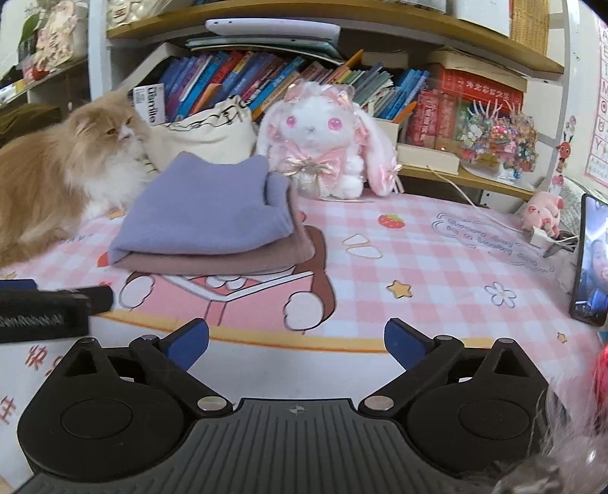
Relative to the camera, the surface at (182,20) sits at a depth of 368 mm.
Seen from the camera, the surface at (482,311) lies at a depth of 231 mm.
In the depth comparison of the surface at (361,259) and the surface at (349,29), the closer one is the surface at (361,259).
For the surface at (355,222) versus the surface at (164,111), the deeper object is the surface at (164,111).
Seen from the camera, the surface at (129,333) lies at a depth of 202 mm.
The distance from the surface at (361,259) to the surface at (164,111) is 516 mm.
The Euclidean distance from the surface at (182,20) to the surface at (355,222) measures 492 mm.
